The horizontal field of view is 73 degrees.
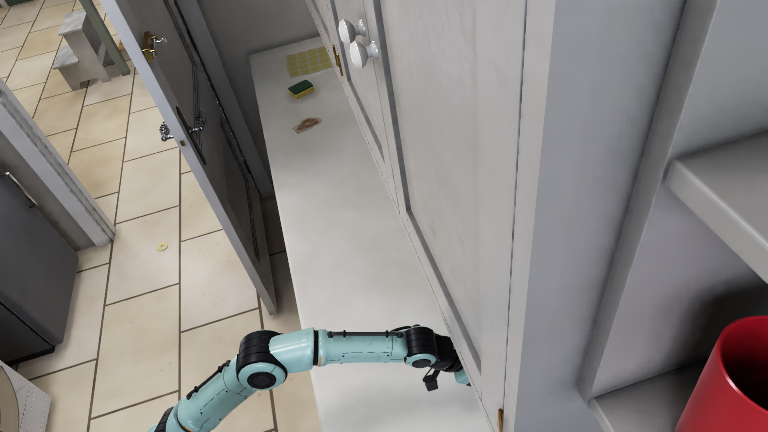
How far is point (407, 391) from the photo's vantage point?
1.268 metres

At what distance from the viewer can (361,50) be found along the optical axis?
67.4 cm

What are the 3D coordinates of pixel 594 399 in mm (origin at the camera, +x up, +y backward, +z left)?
(-175, -497, -201)

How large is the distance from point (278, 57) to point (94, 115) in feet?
8.087

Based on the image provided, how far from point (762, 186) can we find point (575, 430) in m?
0.447

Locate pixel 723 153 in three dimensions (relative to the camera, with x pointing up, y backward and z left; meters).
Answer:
(0.034, -0.280, -0.183)

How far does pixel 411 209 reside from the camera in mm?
870

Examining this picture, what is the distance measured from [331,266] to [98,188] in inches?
104.18

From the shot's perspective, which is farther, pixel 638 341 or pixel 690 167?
pixel 638 341

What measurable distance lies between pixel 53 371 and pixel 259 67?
1.792 meters

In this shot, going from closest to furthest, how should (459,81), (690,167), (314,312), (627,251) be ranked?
(690,167) → (627,251) → (459,81) → (314,312)

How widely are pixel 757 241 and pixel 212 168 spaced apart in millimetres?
2032

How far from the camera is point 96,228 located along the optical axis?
9.910 ft

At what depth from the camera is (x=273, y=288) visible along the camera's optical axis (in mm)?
2683

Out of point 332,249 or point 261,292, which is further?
point 261,292

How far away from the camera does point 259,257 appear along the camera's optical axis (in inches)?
100.37

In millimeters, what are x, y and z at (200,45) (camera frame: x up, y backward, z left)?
(811, -2476, 873)

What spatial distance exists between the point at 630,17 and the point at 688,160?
0.090 m

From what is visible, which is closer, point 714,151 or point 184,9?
point 714,151

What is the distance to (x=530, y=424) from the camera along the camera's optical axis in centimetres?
56.1

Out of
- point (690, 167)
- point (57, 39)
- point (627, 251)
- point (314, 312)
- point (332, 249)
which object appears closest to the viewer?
point (690, 167)

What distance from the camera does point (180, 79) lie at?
6.731 ft

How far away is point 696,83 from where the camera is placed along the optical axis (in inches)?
9.86
